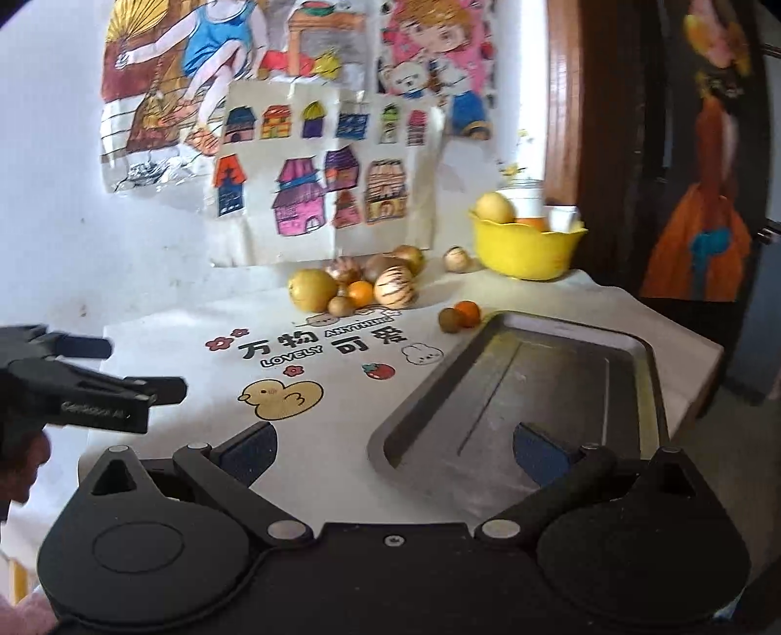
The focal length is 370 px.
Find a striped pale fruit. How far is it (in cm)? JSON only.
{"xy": [456, 259], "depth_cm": 58.8}
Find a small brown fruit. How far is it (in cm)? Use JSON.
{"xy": [449, 319], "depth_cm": 40.9}
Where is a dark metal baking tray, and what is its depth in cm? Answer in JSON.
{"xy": [532, 386], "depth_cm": 31.6}
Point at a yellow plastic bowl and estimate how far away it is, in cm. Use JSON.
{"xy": [529, 246], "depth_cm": 52.3}
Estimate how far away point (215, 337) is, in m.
0.38
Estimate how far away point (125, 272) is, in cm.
38.6
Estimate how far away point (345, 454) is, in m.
0.24
